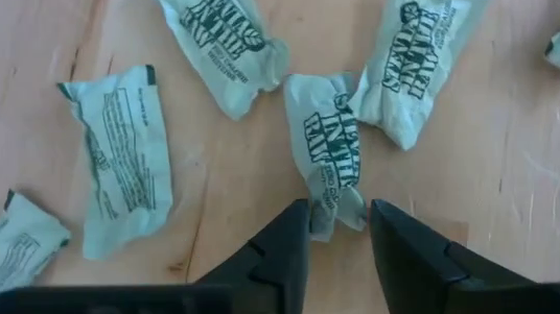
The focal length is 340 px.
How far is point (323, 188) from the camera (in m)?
0.098
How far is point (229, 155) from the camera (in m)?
0.112
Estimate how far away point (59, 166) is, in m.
0.113
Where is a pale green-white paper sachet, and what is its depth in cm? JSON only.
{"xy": [115, 103], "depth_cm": 10.6}
